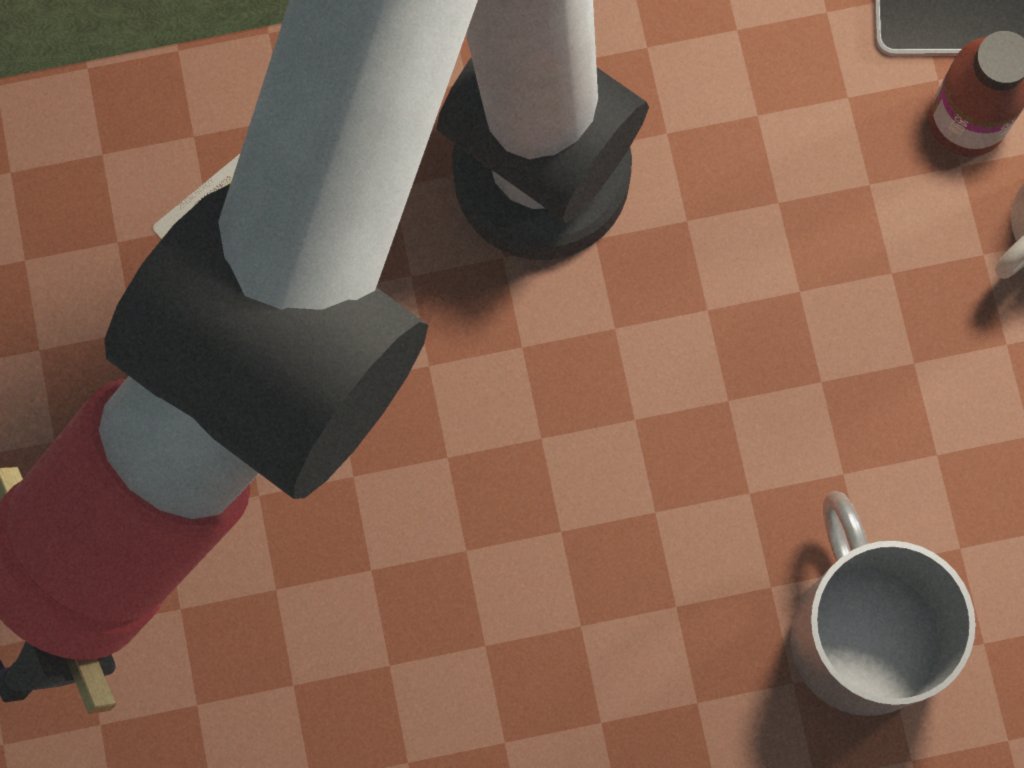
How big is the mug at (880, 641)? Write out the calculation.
Physical span ≈ 10.0 cm
Edge pixels: (861, 714), (906, 542)
Span in the image = √((906 − 861)² + (714 − 542)²) = 178 px
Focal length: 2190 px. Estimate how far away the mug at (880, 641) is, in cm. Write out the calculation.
Depth = focal length × physical span / span in the image = 2190 × 10.0 / 178 = 123.0 cm
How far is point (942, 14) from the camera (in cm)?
130.3
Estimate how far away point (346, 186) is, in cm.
73.7
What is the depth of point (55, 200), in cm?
129.3
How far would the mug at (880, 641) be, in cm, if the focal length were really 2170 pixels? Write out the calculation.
Depth = focal length × physical span / span in the image = 2170 × 10.0 / 178 = 121.9 cm
